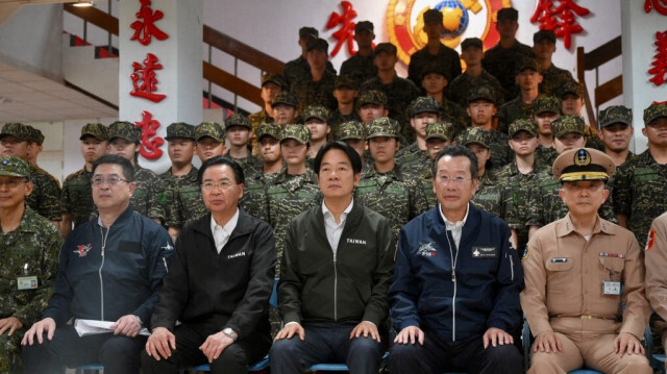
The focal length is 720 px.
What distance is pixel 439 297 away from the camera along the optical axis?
319cm

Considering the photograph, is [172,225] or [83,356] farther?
[172,225]

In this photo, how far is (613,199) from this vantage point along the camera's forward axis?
174 inches

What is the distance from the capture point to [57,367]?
3.41 metres

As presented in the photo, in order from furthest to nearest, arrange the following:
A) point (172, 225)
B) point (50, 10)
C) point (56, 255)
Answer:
point (50, 10)
point (172, 225)
point (56, 255)

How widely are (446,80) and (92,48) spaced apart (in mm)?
4447

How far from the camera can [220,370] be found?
3088 mm

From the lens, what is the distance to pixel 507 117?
19.9 feet

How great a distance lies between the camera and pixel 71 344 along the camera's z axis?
345cm

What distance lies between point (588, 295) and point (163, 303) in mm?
1960

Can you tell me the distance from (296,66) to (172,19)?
1.38m

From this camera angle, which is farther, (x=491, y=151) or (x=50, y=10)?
(x=50, y=10)

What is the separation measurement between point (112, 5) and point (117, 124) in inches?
168

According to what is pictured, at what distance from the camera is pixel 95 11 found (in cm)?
836

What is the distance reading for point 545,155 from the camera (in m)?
5.01

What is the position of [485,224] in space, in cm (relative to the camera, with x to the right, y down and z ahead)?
(70, 17, 330)

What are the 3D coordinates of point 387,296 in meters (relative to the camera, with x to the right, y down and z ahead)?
(0.25, 0.51, 3.31)

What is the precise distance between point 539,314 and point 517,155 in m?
1.76

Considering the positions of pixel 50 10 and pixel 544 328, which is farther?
pixel 50 10

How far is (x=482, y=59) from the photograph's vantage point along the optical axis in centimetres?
726

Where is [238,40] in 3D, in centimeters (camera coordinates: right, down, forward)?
(-122, -187, 912)

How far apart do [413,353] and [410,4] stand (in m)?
6.31

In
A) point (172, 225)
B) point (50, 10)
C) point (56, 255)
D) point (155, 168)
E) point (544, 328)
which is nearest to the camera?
point (544, 328)
